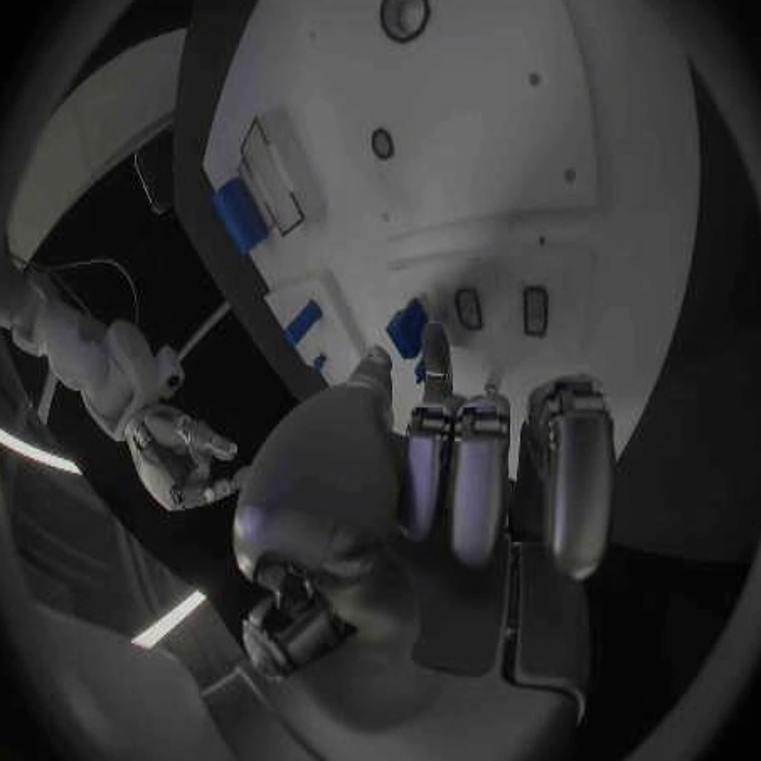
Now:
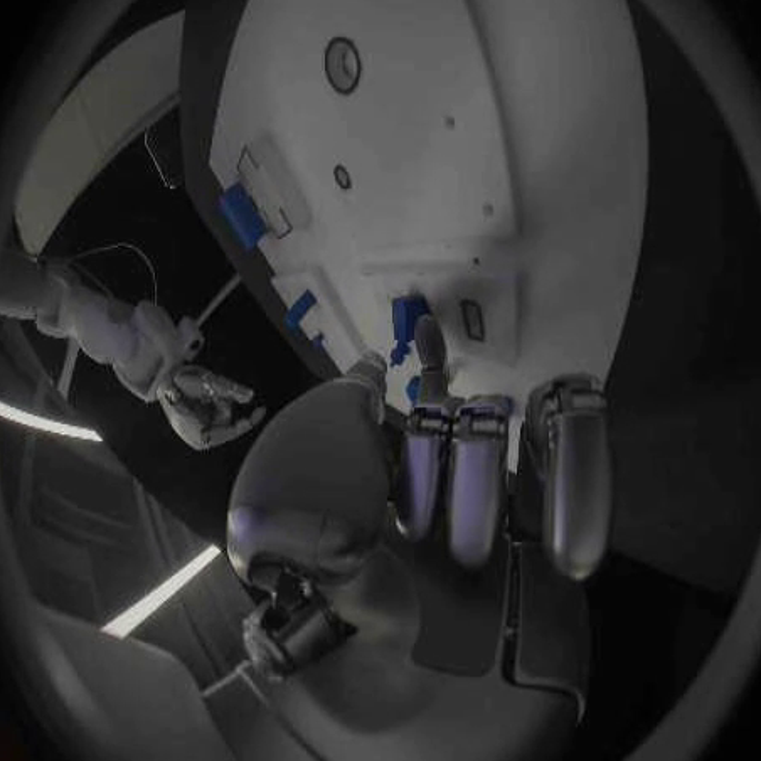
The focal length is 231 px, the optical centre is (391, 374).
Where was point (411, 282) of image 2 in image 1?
[458, 271]
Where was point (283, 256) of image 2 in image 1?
[283, 264]
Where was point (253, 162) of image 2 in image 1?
[263, 138]
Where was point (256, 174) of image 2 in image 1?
[266, 153]
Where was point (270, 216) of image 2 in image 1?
[275, 208]
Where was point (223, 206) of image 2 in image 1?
[218, 205]
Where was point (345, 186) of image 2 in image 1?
[386, 154]
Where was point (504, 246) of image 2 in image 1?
[575, 222]
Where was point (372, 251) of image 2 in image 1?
[405, 241]
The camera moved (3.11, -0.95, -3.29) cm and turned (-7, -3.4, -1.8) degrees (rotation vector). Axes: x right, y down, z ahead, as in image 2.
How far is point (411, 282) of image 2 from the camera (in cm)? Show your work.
Match in image 1: (458, 271)
Lens distortion: too large to triangulate
Depth ≈ 13.7 cm
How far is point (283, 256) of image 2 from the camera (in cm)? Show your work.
Match in image 1: (283, 264)
Lens distortion: too large to triangulate
Depth ≈ 25.2 cm
